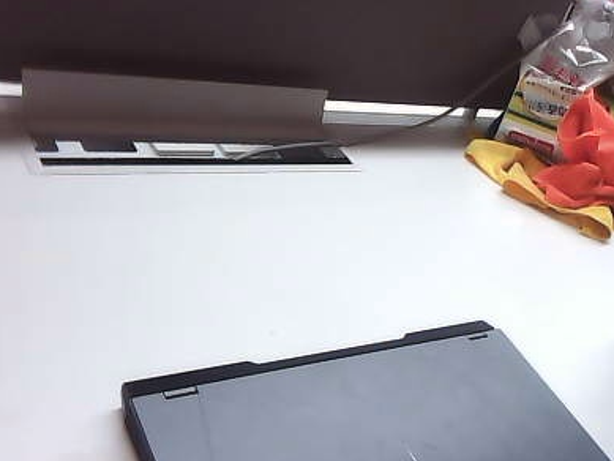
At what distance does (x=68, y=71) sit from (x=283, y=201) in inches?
10.26

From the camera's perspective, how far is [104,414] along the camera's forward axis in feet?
1.727

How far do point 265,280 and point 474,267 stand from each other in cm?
26.3

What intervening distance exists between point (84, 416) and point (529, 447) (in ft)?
1.147

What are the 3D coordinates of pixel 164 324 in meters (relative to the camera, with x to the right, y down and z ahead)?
(-0.119, 0.079, 0.615)

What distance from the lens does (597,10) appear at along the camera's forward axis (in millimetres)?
1073

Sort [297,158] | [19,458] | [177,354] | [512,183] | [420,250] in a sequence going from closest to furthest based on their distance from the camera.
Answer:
[19,458]
[177,354]
[420,250]
[297,158]
[512,183]

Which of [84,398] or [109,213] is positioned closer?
[84,398]

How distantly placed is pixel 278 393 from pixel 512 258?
421 millimetres

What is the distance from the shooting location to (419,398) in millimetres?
588

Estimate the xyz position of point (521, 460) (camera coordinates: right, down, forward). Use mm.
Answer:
(175, 187, 559)

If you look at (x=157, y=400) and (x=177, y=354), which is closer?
(x=157, y=400)

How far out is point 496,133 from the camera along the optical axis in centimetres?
107.9

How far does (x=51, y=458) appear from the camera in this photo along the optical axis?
1.597ft

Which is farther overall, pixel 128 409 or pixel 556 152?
pixel 556 152

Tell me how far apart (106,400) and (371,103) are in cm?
65.7

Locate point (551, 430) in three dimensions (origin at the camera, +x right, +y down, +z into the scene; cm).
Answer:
(21.2, 17.4, 59.6)

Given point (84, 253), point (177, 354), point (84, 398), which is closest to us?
point (84, 398)

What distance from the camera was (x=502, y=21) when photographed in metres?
1.080

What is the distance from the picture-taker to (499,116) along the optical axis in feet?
3.683

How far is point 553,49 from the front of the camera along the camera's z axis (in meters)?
1.070

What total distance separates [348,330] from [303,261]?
105 mm

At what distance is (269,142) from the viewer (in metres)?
0.931
